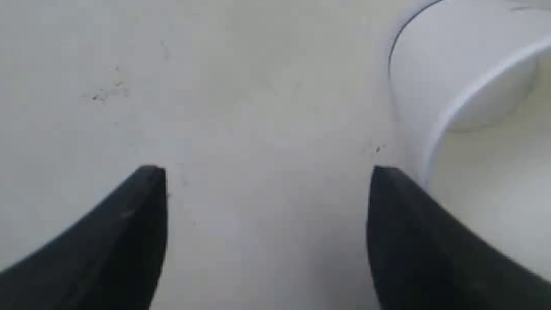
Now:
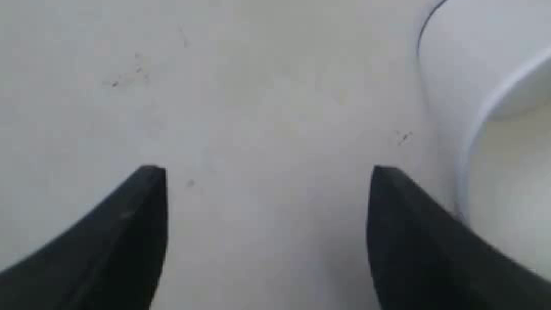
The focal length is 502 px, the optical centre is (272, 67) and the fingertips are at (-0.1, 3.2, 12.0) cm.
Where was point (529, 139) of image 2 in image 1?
[490, 152]
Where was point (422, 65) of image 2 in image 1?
[393, 78]
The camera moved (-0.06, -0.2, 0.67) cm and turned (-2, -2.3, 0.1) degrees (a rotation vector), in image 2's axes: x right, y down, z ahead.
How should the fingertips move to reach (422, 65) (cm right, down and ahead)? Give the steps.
Match in image 1: (393, 78)
Lens distortion: small
Without the rotation = (393, 78) rotated by (2, 2.3, -0.1) degrees = (415, 60)
Parallax in x = 415 - 422 = -7 px, too small to triangulate
Estimated depth ≈ 17.4 cm
Right of the camera = (x - centre x) * depth / focal length = (422 - 272) * 17.4 / 502 = 5.2 cm
Down from the camera = (y - centre y) * depth / focal length = (65 - 67) * 17.4 / 502 = -0.1 cm
From the fingertips = (right, down, depth) - fingertips = (5.2, -0.1, 17.4) - (-0.1, 3.2, 12.0) = (5.3, -3.3, 5.4) cm
Between the fingers? no
